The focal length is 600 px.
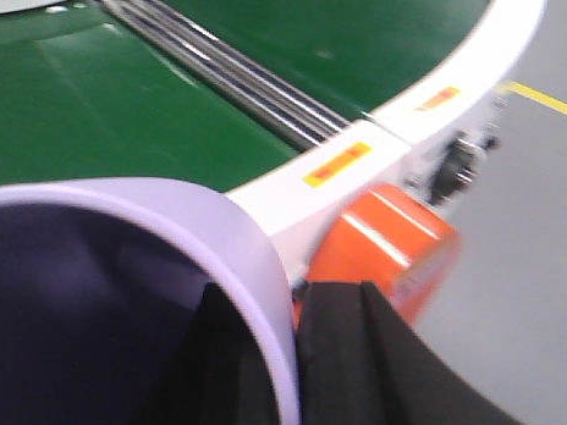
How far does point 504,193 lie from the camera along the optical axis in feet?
5.043

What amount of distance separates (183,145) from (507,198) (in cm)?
111.4

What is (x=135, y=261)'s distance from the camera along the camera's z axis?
0.160 metres

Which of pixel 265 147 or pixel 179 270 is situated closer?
pixel 179 270

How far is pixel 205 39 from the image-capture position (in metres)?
0.779

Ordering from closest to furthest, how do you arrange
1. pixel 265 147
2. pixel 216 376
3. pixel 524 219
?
1. pixel 216 376
2. pixel 265 147
3. pixel 524 219

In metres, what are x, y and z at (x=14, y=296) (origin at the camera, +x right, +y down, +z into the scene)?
(-0.061, 0.019, 0.140)

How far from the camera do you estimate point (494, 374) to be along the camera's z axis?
4.019 ft

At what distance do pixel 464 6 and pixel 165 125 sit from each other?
476 millimetres

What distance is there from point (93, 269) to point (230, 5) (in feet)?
2.474

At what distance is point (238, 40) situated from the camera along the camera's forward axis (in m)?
0.777

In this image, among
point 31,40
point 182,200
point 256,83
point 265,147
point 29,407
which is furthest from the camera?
point 31,40

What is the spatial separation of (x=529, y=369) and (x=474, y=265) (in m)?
0.254

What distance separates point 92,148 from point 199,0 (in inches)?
13.16

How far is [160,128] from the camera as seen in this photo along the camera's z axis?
0.654m

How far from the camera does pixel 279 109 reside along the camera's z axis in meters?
0.684

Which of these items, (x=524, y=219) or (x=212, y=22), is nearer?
(x=212, y=22)

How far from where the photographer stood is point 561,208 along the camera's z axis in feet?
4.939

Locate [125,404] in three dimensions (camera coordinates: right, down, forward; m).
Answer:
(-0.041, 0.049, 0.161)

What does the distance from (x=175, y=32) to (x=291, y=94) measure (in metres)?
0.204

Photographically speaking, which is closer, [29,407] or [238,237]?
[238,237]

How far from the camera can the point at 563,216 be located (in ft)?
4.879

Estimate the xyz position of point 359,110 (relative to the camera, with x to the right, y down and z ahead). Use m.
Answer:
(0.088, -0.117, 0.685)
